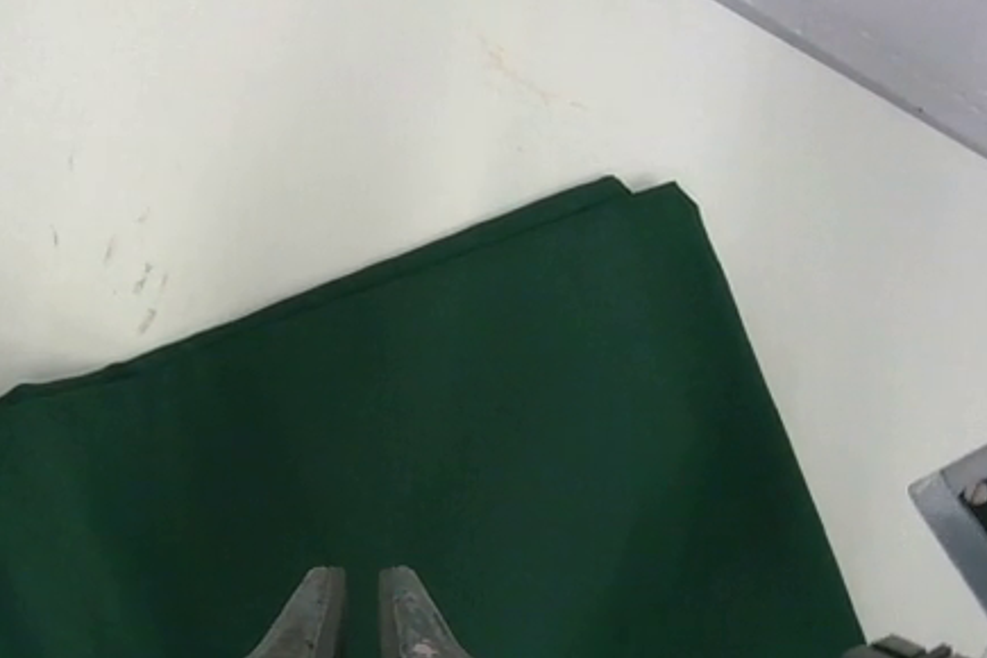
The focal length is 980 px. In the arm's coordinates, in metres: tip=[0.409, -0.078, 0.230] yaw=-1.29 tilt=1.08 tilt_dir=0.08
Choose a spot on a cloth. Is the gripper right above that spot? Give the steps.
Cloth: pixel (488, 418)
Going straight down, the gripper lands at: (150, 611)
Error right in the picture ≈ 0.135 m
Error up in the picture ≈ 0.079 m
Picture right, in the arm's axes = (cos(yaw), sin(yaw)) = (cos(-1.29), sin(-1.29)) = (0.277, -0.961)
Picture up, in the arm's axes = (-sin(yaw), cos(yaw)) = (0.961, 0.277)
Move = error right × picture right + error up × picture up = 0.135 × (0.277, -0.961) + 0.079 × (0.961, 0.277) = (0.113, -0.108) m
New position = tip + move = (0.409, -0.078) + (0.113, -0.108) = (0.522, -0.186) m
Length of the move = √(0.113² + (-0.108)²) = 0.156 m
Lined up (within 0.02 m)? 0.156 ≥ 0.02, so no
